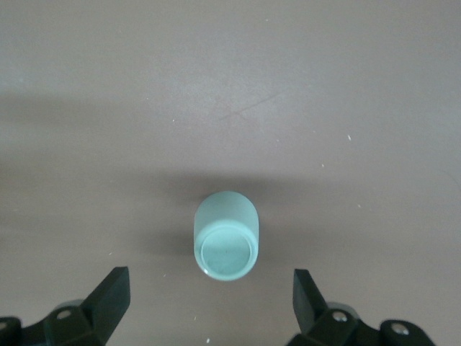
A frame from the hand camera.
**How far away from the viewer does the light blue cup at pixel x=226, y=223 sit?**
23.9 centimeters

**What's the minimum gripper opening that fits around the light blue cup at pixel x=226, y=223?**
5.7 centimeters

